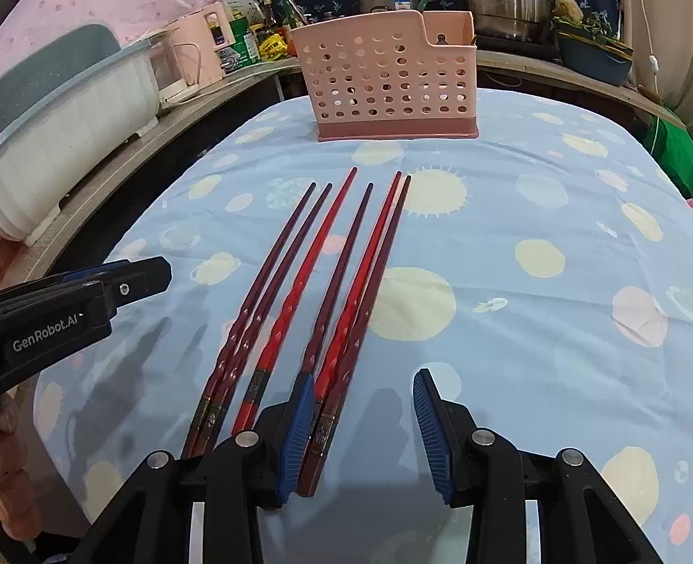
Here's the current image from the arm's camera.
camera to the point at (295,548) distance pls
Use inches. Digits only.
3.8

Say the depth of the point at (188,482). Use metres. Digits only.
0.062

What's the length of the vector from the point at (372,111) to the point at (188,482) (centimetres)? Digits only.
34.7

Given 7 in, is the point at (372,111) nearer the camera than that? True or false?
False

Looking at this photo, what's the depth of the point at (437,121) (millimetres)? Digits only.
287

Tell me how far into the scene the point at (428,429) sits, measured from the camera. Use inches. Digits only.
3.6

